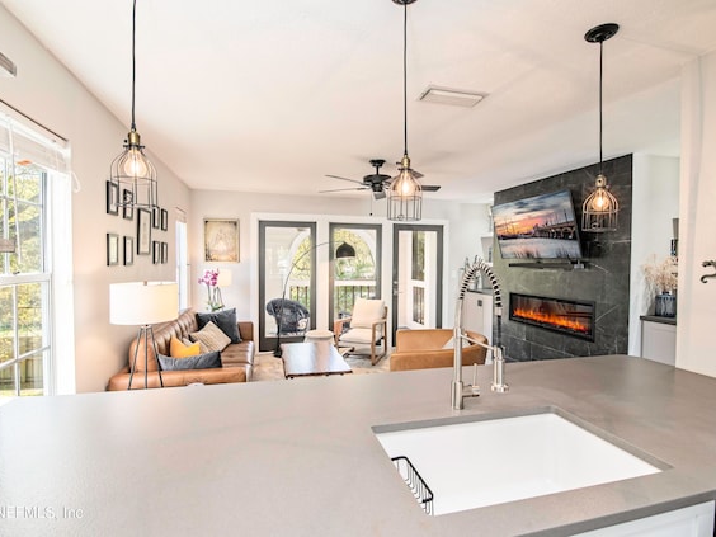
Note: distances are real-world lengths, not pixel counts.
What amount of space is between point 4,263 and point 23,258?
16 centimetres

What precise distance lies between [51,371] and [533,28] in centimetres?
302

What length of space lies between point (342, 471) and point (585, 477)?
2.90 ft

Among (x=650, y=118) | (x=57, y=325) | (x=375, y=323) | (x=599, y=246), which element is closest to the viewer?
(x=57, y=325)

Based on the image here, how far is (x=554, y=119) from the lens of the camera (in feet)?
9.21

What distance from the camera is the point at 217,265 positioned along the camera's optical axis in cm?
566

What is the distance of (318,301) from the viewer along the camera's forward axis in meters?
6.04

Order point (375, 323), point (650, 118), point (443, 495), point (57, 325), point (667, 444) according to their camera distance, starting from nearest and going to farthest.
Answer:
point (667, 444), point (443, 495), point (57, 325), point (650, 118), point (375, 323)

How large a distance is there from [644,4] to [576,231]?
2929 millimetres

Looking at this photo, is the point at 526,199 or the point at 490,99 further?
the point at 526,199

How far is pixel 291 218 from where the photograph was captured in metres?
5.91

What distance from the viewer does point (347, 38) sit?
1.75 m

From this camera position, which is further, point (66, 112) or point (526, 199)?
point (526, 199)

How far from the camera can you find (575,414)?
4.32 ft

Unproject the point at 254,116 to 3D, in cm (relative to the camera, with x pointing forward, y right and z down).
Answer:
(270, -75, -110)

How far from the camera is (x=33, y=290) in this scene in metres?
1.93

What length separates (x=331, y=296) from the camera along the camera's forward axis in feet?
20.1

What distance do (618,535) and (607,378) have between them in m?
1.02

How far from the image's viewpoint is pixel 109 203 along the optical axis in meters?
2.60

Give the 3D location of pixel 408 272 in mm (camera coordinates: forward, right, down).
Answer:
(6520, 857, 65)

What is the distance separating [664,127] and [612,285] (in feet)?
5.28

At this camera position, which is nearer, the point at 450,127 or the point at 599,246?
the point at 450,127

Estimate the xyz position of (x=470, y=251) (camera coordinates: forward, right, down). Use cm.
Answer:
(673, 198, -29)
